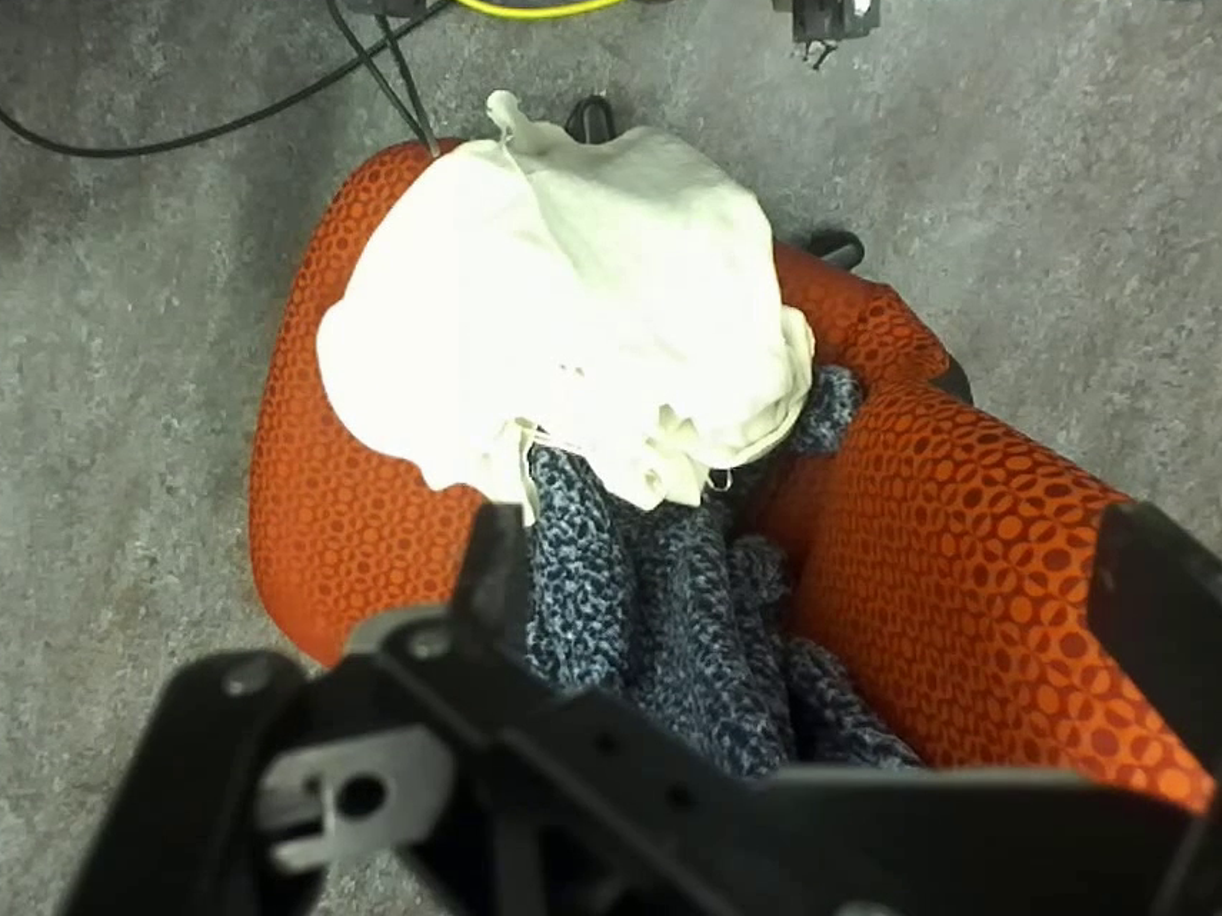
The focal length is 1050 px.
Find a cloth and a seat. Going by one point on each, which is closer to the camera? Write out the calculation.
Cloth: at (560, 303), depth ≈ 74.5 cm
Seat: at (929, 525), depth ≈ 56.8 cm
Depths: 56.8 < 74.5
Answer: seat
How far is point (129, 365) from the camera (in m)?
1.42
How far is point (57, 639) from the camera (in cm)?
156.7
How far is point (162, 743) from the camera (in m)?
0.10
